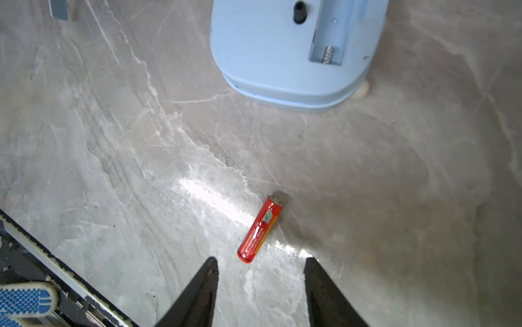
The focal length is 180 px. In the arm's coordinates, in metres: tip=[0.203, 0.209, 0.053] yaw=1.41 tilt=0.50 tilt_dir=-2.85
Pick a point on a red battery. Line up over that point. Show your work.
Red battery: pixel (272, 207)
Spot straight below the gripper: (274, 233)
Error right in the image: about 0.000 m
Error up in the image: about 0.021 m
Image right, in the arm's axes = (cos(yaw), sin(yaw)) = (cos(1.41), sin(1.41)) = (0.160, 0.987)
Image up, in the arm's axes = (-sin(yaw), cos(yaw)) = (-0.987, 0.160)
Move = error right * image right + error up * image up = 0.000 * (0.160, 0.987) + 0.021 * (-0.987, 0.160) = (-0.021, 0.003) m
Target = tip + move = (0.203, 0.209) + (-0.021, 0.003) = (0.182, 0.212) m
Length of the move = sqrt((-0.021)^2 + 0.003^2) = 0.021 m
Already lined up (within 0.02 m)? 0.021 >= 0.02, so no
